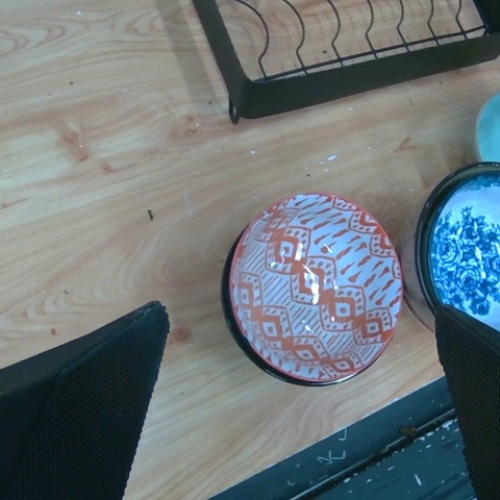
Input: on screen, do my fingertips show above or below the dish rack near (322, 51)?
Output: Below
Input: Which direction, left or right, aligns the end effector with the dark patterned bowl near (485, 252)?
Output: right
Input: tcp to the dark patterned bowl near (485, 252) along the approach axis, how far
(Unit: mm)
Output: 146
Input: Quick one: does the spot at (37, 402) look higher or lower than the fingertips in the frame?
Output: Lower
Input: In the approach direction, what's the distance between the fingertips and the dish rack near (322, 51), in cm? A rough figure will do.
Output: 33
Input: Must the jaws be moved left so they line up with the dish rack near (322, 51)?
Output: No
